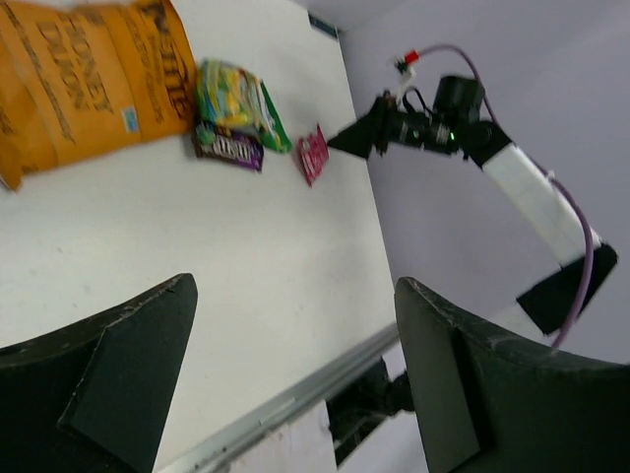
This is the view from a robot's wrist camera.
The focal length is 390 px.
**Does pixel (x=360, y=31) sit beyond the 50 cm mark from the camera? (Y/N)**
Y.

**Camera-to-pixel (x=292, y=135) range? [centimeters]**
I'd say 69.9 cm.

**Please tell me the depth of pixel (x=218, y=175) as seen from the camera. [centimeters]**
Close to 54.5 cm.

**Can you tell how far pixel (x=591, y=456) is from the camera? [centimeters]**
Approximately 5.1 cm.

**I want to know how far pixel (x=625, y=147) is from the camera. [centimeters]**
Somewhere near 67.1 cm.

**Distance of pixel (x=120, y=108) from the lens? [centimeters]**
40.7 cm from the camera.

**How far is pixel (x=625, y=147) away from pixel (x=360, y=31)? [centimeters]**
My estimate is 60.8 cm.

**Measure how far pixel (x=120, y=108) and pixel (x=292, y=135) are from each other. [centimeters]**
34.3 cm

